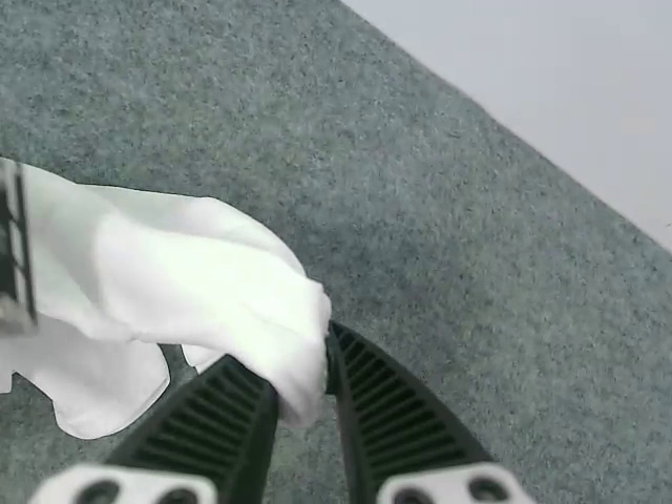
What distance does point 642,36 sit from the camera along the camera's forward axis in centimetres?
30.7

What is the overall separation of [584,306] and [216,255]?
14.73 inches

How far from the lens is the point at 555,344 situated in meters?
0.392

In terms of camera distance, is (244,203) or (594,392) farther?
(594,392)

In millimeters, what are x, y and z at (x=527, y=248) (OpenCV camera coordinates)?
(153, -4, 401)

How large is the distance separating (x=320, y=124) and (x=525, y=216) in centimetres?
19.2

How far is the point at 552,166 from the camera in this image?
430 millimetres

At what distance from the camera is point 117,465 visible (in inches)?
3.05

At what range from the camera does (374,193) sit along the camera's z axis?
13.99 inches

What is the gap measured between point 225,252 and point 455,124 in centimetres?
31.3

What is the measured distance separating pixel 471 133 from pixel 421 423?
349mm

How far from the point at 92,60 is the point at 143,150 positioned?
6.5cm

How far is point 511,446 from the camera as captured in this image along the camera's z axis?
0.359 metres

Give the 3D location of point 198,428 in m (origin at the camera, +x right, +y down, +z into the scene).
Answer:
(-0.028, 0.033, 0.090)

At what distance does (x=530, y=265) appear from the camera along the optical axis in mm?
398

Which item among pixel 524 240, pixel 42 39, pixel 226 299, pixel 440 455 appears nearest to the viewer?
pixel 440 455

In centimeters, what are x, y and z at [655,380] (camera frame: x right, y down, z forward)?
(27.8, 11.5, 42.6)

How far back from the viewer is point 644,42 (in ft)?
1.017

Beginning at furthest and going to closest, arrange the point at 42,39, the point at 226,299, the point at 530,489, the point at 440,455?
the point at 530,489 > the point at 42,39 > the point at 226,299 > the point at 440,455

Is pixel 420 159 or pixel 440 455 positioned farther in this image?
pixel 420 159

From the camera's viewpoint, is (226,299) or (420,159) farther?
(420,159)

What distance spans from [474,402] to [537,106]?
241 millimetres

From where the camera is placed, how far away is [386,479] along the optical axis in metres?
0.080
